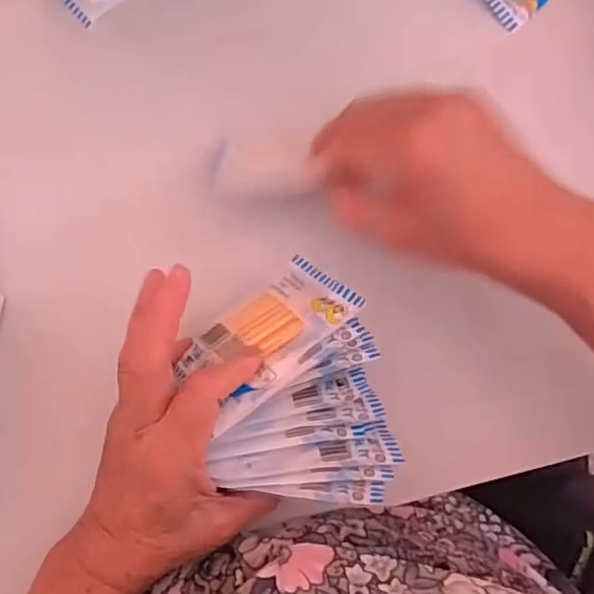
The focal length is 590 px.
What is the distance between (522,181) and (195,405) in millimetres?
175

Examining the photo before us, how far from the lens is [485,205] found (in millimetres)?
281

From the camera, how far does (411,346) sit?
1.343 ft

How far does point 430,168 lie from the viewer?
0.919 ft

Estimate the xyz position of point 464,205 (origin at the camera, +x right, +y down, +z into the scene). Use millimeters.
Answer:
(69, -40, 284)

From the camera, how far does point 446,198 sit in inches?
11.18

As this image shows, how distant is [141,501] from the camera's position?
0.282m

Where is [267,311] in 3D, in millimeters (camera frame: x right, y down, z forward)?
(-21, 9, 329)

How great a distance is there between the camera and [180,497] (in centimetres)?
28.2

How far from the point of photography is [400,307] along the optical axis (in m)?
0.410

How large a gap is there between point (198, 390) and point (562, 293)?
169 mm

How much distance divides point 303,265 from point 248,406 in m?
0.096

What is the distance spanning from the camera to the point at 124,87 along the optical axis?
0.383 metres

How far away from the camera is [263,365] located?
310 mm

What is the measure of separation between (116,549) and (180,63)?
0.307 metres

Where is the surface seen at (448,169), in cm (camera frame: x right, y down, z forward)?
(6.1, -5.5, 27.9)
